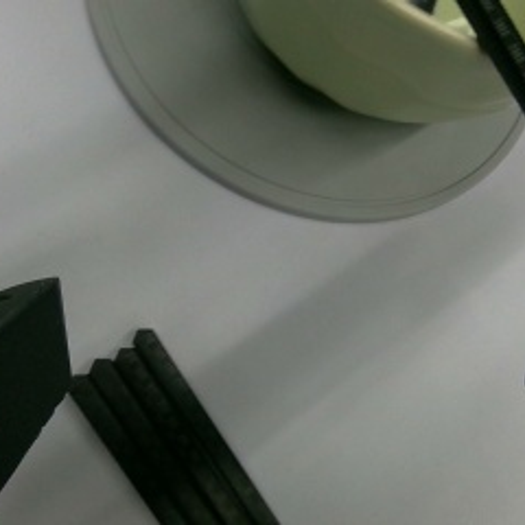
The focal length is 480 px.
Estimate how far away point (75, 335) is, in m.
0.12
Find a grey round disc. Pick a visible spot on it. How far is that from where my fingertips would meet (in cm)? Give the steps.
Where the fingertips would meet: at (296, 294), depth: about 11.4 cm
Grey round disc: at (335, 165), depth: about 14.4 cm
Forward = object depth - fingertip depth = 14.4 - 11.4 = 3.0 cm
Right of the fingertips: about 1.5 cm
Down from the fingertips: about -3.7 cm
Total distance = sqrt(forward^2 + right^2 + down^2) = sqrt(3.0^2 + 1.5^2 + (-3.7)^2) = 5.0 cm
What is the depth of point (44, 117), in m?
0.13
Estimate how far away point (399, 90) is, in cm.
10.6
